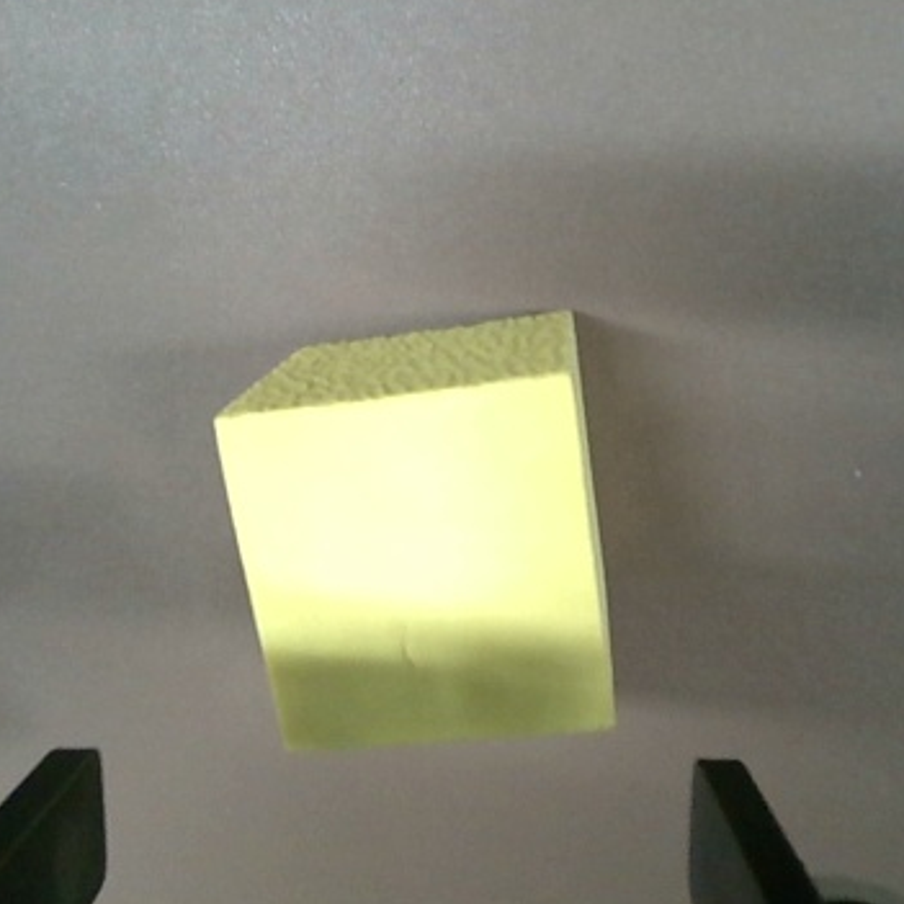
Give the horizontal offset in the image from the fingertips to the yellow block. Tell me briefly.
2 millimeters right, roughly.

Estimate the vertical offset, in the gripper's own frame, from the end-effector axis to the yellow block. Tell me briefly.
Just 56 millimeters up.

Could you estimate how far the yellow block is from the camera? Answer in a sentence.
I'd estimate 162 millimeters.

